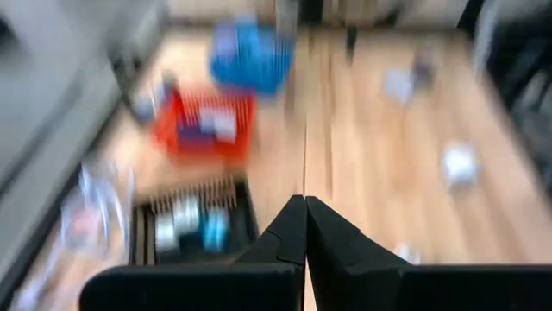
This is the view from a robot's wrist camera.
Is the point at (x=363, y=246) or is the point at (x=93, y=149) the farther one from the camera? The point at (x=93, y=149)
Work out how far the point at (x=444, y=206) is from the camera's viewpoint. In m, please. 0.422 m
Can you tell how far the point at (x=341, y=297) is from the camera, in m? 0.063 m
Distance from camera to the point at (x=123, y=85): does it exceed 0.3 m? (Y/N) Y
For my depth test, please say which of the point at (x=350, y=209) and the point at (x=306, y=47) is the farther object. The point at (x=306, y=47)
Using depth, how far is the point at (x=93, y=149) from the point at (x=350, y=209), in m? 0.460 m
